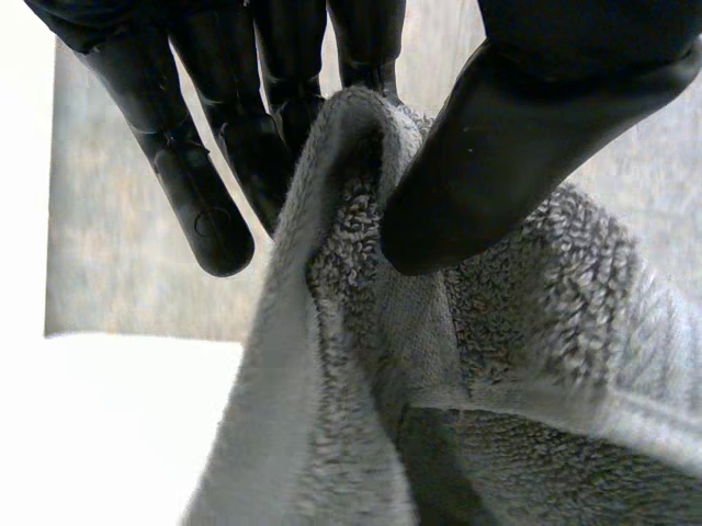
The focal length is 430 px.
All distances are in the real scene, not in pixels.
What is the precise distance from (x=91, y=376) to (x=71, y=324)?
15.3 centimetres

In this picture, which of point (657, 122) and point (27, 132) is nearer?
point (27, 132)

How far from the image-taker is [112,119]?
59.7cm

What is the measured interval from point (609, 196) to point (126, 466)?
80.2cm

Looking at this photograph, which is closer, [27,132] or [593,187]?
[27,132]

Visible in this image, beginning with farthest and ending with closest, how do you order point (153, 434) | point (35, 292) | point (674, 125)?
point (674, 125), point (35, 292), point (153, 434)

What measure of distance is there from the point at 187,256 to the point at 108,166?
0.166 meters

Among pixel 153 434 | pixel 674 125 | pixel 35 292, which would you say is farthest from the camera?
pixel 674 125

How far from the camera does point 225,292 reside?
66.0 cm

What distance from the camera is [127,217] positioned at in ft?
2.033

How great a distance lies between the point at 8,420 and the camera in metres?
0.411

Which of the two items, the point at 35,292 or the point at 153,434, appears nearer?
the point at 153,434

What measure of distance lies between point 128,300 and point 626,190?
0.840 meters

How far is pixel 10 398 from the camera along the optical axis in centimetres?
44.5

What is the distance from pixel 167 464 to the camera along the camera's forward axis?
395 millimetres

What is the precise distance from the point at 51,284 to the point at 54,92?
265 millimetres

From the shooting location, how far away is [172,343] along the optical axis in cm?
63.5

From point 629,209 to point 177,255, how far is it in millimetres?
763

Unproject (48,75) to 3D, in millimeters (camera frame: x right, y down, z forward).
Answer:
(-399, -253, 562)

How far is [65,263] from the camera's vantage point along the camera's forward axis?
0.611 metres

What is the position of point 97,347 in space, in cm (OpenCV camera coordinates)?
(-35.0, 11.2, 58.6)

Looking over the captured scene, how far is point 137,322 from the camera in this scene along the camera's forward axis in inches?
25.26

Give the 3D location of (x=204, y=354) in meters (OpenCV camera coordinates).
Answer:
(-0.212, 0.126, 0.617)
